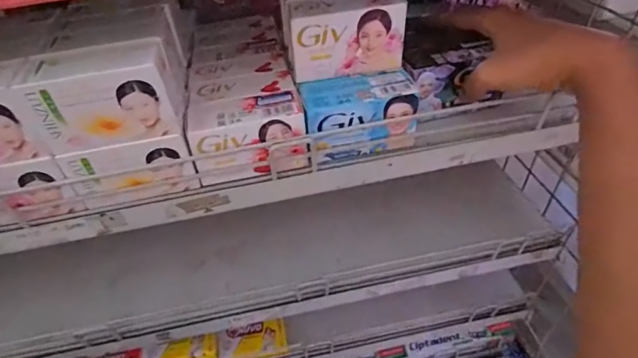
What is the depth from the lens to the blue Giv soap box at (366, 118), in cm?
34.9
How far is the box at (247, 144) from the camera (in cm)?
33.9
